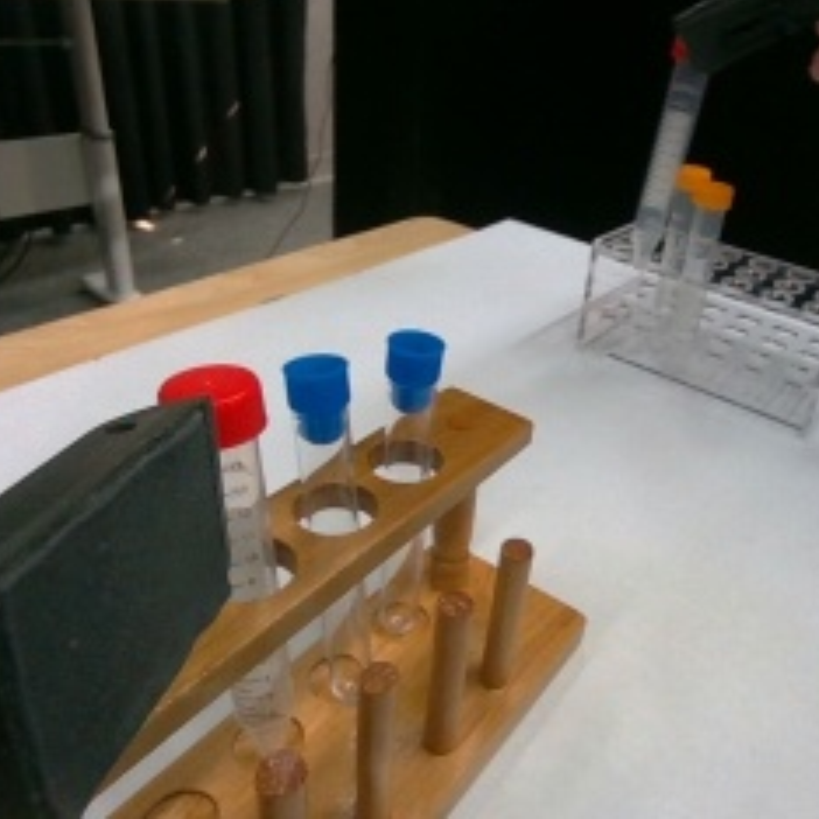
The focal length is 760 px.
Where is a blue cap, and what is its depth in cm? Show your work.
Position in the image: (316, 390)
Opposite edges: (316, 355), (316, 442)
Apparent size = 442 - 355 = 87 px
Physical size ≈ 2.2 cm
Distance = focal length × physical size / apparent size = 760 × 2.2 / 87 = 19.2 cm
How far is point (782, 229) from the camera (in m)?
1.05
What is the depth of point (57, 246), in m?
2.02
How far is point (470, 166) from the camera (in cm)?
147.8
